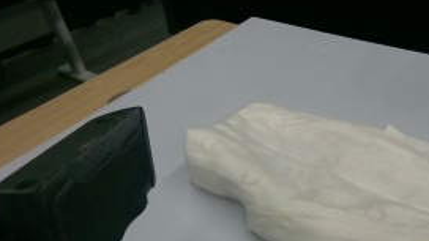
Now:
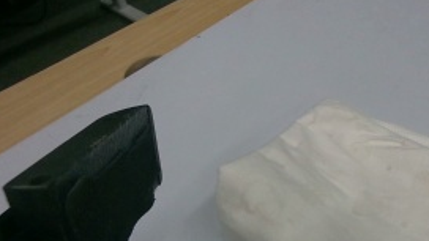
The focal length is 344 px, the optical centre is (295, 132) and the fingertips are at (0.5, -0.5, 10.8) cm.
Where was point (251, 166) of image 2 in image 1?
[206, 130]
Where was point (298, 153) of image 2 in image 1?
[238, 127]
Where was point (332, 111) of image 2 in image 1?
[260, 105]
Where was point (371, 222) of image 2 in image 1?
[284, 159]
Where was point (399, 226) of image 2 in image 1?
[301, 159]
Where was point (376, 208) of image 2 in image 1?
[287, 152]
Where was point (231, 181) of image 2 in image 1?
[193, 137]
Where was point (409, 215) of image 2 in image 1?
[307, 153]
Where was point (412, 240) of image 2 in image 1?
[308, 164]
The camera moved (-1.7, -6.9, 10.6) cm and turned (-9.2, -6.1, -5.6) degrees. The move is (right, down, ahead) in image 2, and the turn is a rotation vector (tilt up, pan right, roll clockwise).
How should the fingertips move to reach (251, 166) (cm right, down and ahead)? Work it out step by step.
In image 1: (206, 130)
Lens distortion: small
With the camera's turn undone = (206, 130) rotated by (9.2, 6.1, 5.6) degrees = (246, 68)
Parallax in y = 68 - 166 = -98 px
Pixels from centre = 68 - 132 = -64 px
Depth = (focal length * move down - pixels from centre * move ahead) / parallax = (344 * (-6.9) - (-64) * 10.6) / (-98) = (-2373.6 - (-678.4)) / (-98) = -1695.2 / (-98) = 17.3 cm
Right of the camera = (x - centre x) * depth / focal length = (251 - 295) * 17.3 / 344 = -2.2 cm
Down from the camera = (y - centre y) * depth / focal length = (166 - 132) * 17.3 / 344 = 1.7 cm
From the fingertips = (right, down, depth) - fingertips = (-2.2, 1.7, 17.3) - (0.5, -0.5, 10.8) = (-2.7, 2.2, 6.5) cm
Between the fingers? no
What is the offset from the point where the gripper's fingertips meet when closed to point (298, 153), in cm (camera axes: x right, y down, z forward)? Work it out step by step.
In image 1: (238, 127)
Lens distortion: small
With the camera's turn undone = (238, 127) rotated by (9.2, 6.1, 5.6) degrees = (278, 68)
Parallax in y = 68 - 153 = -85 px
Pixels from centre = 68 - 132 = -64 px
Depth = (focal length * move down - pixels from centre * move ahead) / parallax = (344 * (-6.9) - (-64) * 10.6) / (-85) = (-2373.6 - (-678.4)) / (-85) = -1695.2 / (-85) = 19.9 cm
Right of the camera = (x - centre x) * depth / focal length = (298 - 295) * 19.9 / 344 = 0.2 cm
Down from the camera = (y - centre y) * depth / focal length = (153 - 132) * 19.9 / 344 = 1.2 cm
From the fingertips = (right, down, depth) - fingertips = (0.2, 1.2, 19.9) - (0.5, -0.5, 10.8) = (-0.3, 1.7, 9.1) cm
Between the fingers? no
